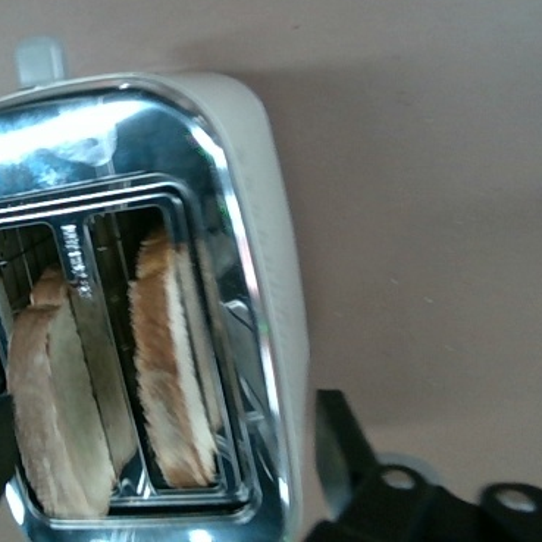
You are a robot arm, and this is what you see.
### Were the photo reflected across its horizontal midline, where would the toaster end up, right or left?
Left

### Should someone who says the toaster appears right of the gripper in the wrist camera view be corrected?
Yes

